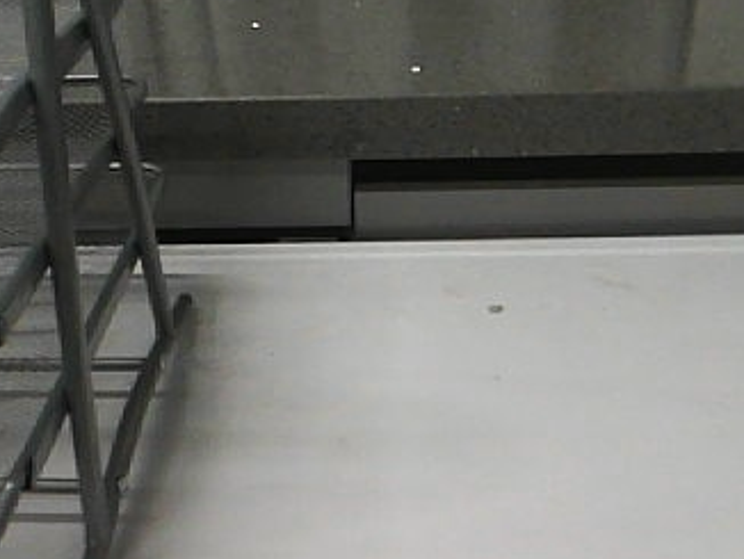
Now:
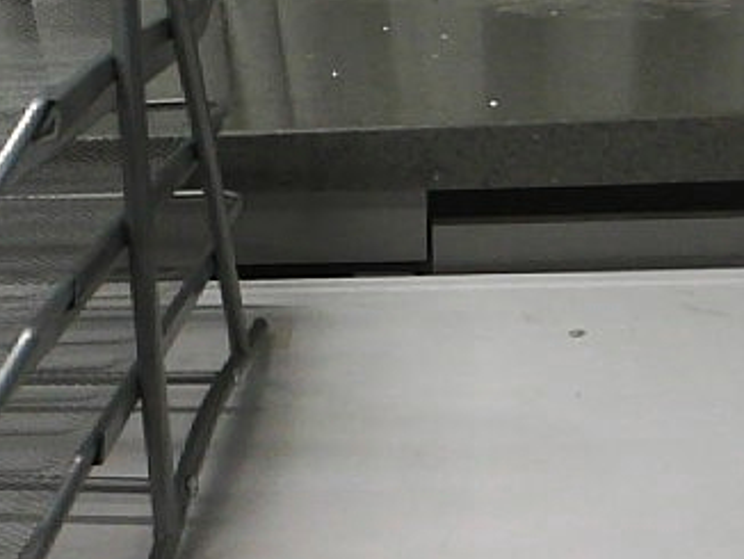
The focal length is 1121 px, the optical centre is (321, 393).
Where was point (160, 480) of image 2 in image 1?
[90, 487]
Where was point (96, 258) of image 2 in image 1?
[20, 284]
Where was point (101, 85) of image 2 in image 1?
[18, 113]
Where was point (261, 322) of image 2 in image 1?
[186, 299]
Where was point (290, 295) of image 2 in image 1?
[215, 263]
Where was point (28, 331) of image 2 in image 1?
out of view
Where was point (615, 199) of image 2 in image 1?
[533, 168]
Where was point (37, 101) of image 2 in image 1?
out of view
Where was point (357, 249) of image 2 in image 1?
[281, 216]
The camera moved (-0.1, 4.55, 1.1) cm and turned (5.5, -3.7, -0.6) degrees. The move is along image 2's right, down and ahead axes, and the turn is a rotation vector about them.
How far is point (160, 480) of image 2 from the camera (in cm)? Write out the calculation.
In image 1: (90, 487)
Lens distortion: small
Without the rotation = (90, 487) rotated by (-5.5, 3.7, 0.6) degrees = (161, 593)
Parallax in y = 593 - 480 = 113 px
Pixels from centre = 593 - 393 = 200 px
Depth = (focal length * move down - pixels from centre * move ahead) / parallax = (1121 * 4.55 - 200 * 1.1) / 113 = (5100.55 - 220) / 113 = 4880.55 / 113 = 43.2 cm
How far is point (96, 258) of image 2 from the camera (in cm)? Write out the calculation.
In image 1: (20, 284)
Lens distortion: small
Without the rotation = (20, 284) rotated by (-5.5, 3.7, 0.6) degrees = (98, 390)
Parallax in y = 390 - 258 = 132 px
Pixels from centre = 390 - 393 = -3 px
Depth = (focal length * move down - pixels from centre * move ahead) / parallax = (1121 * 4.55 - (-3) * 1.1) / 132 = (5100.55 - (-3.3)) / 132 = 5103.85 / 132 = 38.7 cm
